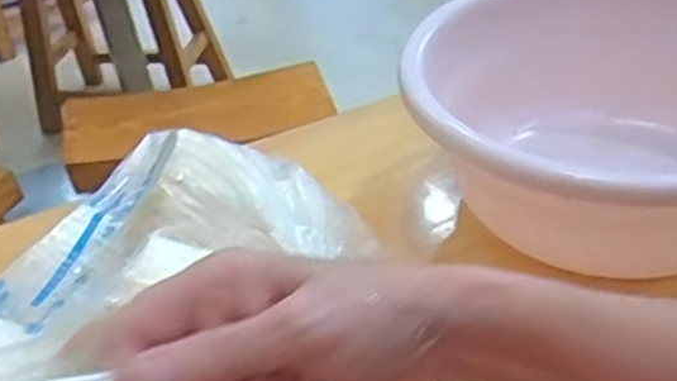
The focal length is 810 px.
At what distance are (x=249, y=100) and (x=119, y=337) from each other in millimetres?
1230

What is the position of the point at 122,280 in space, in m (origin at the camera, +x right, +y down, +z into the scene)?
(-0.103, 0.045, 0.420)

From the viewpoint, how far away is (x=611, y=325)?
1.005ft

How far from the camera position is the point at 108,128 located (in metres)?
1.457

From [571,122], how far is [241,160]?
13.91 inches

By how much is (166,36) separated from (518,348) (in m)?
2.068

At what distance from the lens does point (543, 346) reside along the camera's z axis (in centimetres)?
30.5

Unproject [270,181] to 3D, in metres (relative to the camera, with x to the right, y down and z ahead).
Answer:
(-0.038, -0.004, 0.495)

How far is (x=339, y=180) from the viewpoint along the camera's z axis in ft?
2.589

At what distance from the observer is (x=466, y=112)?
2.521 ft

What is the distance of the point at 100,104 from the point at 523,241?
1.056 metres

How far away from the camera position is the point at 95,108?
149.0 cm

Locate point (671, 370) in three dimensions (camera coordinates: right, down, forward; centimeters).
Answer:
(13.2, 7.1, 30.3)

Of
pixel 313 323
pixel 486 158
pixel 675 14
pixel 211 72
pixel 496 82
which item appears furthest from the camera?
pixel 211 72

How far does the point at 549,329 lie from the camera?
0.305 metres

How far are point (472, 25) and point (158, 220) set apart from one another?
0.366 meters

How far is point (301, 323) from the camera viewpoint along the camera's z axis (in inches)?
10.60

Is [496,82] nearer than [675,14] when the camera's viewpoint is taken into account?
No

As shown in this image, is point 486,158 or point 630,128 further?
point 630,128

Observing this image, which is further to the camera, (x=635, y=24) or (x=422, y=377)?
(x=635, y=24)

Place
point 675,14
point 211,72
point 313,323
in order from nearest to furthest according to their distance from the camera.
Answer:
point 313,323 < point 675,14 < point 211,72

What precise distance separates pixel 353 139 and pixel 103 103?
0.826m

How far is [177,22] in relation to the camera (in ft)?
7.516
